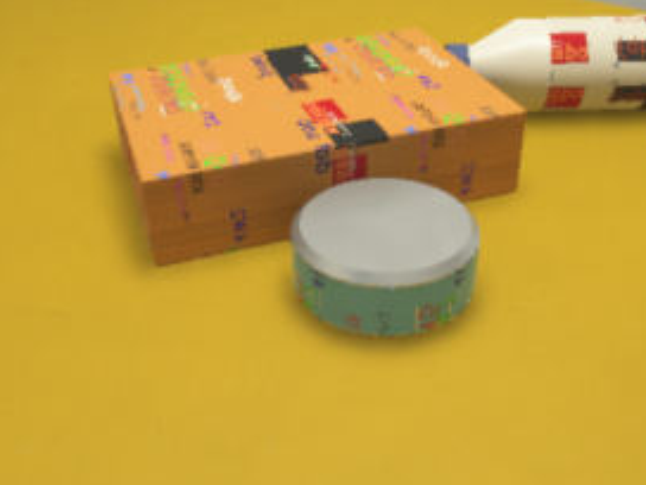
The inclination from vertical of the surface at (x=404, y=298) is 1°.
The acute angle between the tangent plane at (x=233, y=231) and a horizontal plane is 90°.
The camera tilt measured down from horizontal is 35°.
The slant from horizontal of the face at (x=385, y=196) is 0°.
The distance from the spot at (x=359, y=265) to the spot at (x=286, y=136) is 9.6 centimeters.
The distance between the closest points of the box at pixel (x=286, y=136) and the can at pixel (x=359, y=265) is 0.7 centimeters.
